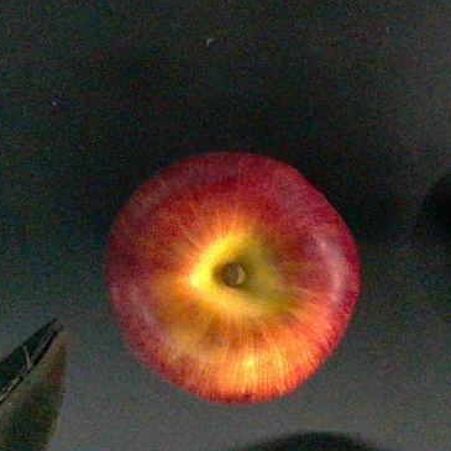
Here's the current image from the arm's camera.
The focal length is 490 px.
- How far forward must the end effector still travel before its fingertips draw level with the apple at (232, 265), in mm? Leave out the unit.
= 40
